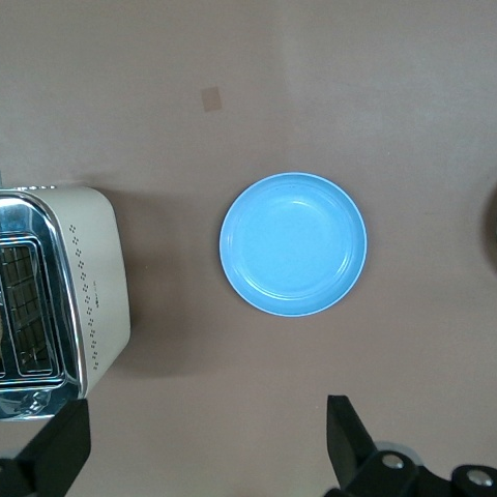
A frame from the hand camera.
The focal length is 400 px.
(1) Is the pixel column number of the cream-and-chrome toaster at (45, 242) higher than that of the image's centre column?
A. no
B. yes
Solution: A
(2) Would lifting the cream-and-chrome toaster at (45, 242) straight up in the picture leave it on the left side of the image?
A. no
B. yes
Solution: B
